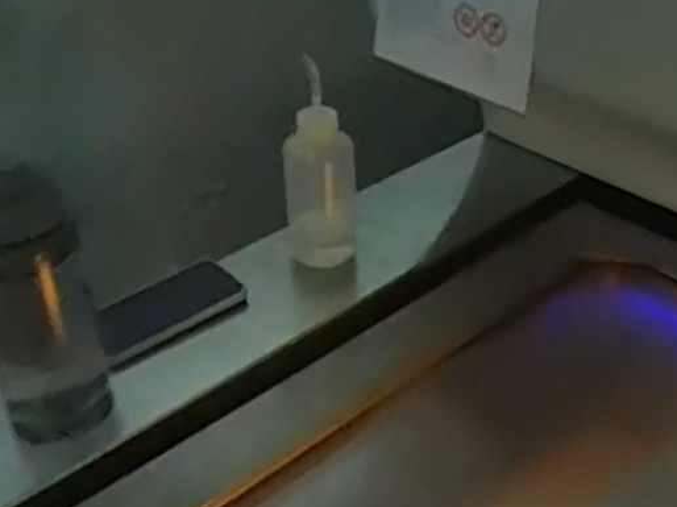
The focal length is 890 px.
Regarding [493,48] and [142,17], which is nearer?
[493,48]

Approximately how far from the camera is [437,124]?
1038 mm

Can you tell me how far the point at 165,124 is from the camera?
1.50 metres

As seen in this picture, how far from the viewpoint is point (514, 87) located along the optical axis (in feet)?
2.73

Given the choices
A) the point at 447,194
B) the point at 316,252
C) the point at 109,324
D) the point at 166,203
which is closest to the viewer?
the point at 109,324

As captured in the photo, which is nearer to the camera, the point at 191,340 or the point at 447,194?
the point at 191,340

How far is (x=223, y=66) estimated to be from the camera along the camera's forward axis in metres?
1.52

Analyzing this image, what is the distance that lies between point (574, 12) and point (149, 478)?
544 mm

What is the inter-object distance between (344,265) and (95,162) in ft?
2.23

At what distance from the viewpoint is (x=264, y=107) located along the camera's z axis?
162.2cm

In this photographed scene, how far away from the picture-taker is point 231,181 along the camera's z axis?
1.63m

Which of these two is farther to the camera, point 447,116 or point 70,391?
point 447,116

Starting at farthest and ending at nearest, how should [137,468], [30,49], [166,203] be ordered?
[166,203] → [30,49] → [137,468]

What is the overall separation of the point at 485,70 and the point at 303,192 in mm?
213

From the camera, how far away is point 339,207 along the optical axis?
35.22 inches

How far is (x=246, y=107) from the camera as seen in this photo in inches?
63.35

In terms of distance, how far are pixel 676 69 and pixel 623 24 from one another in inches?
2.56

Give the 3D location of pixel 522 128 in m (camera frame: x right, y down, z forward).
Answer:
(0.216, -0.147, 1.039)

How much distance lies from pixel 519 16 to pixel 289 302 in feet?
1.16

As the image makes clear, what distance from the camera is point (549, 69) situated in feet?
2.66

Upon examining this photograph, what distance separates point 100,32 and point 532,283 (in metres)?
0.80

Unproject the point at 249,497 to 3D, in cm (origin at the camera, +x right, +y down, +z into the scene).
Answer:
(-7.4, 20.2, 73.6)

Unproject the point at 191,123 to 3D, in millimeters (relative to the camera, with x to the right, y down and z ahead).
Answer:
(-252, -224, 1532)
